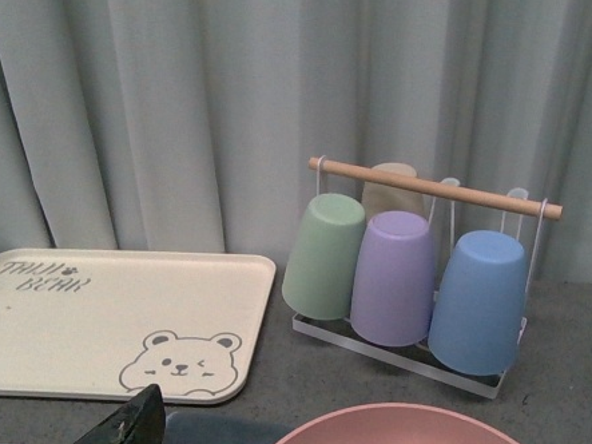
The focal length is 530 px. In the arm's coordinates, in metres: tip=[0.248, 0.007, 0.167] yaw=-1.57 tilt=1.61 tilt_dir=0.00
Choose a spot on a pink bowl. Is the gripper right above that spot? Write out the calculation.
Pink bowl: at (368, 433)
Spot straight below the gripper: below the image
Offset right in the image: about 0.015 m
Offset up in the image: about 0.192 m
Image right, in the arm's axes = (cos(yaw), sin(yaw)) = (cos(-1.57), sin(-1.57)) = (0.001, -1.000)
Image up, in the arm's axes = (-sin(yaw), cos(yaw)) = (1.000, 0.001)
Move = offset right * image right + offset up * image up = 0.015 * (0.001, -1.000) + 0.192 * (1.000, 0.001) = (0.192, -0.015) m
New position = tip + move = (0.248, 0.007) + (0.192, -0.015) = (0.440, -0.008) m
Length of the move = sqrt(0.192^2 + (-0.015)^2) = 0.193 m
Lined up (within 0.02 m)? 0.193 >= 0.02, so no
